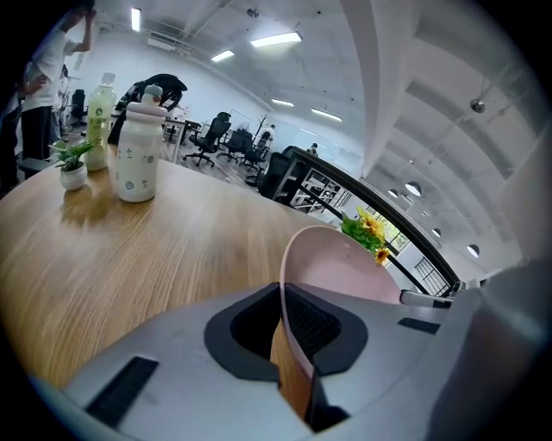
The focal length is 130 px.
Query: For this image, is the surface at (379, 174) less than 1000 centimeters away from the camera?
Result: yes
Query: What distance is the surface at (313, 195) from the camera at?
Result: 90.6 centimeters
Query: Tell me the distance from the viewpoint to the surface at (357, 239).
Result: 28.1 centimeters
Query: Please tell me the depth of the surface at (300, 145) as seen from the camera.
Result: 504.5 centimeters
